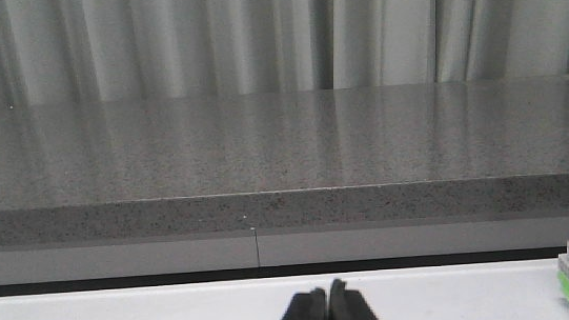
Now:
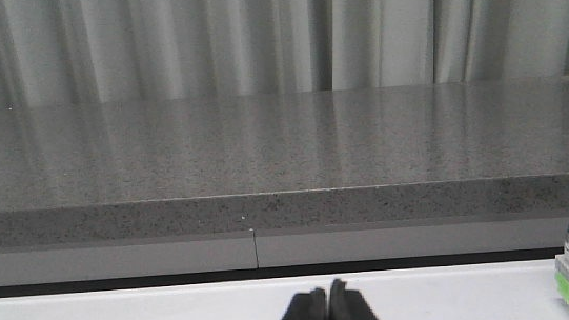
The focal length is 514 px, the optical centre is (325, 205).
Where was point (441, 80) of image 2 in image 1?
[442, 79]
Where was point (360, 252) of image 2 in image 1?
[361, 251]
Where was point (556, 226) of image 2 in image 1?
[559, 226]
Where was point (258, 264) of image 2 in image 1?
[259, 263]
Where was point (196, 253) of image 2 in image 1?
[197, 252]
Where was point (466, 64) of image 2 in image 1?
[468, 64]
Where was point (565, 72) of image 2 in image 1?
[567, 71]
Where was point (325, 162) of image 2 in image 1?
[326, 161]
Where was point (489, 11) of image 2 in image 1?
[491, 10]
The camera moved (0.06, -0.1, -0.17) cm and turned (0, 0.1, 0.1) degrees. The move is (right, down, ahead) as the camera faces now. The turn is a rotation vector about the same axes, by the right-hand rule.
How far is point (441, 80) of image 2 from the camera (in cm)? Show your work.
Same point in image 1: (442, 79)
Lens distortion: small
Corrected for the turn = (442, 79) rotated by (0, -0.1, -0.1) degrees = (441, 79)
Disparity in y = 79 - 80 = -1 px, too small to triangulate
Estimated depth ≈ 109.1 cm
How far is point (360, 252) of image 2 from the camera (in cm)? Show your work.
Same point in image 1: (361, 251)
Lens distortion: small
Corrected for the turn = (361, 251) rotated by (0, -0.1, -0.1) degrees = (360, 251)
Disparity in y = 251 - 252 = -1 px, too small to triangulate
Estimated depth ≈ 54.1 cm
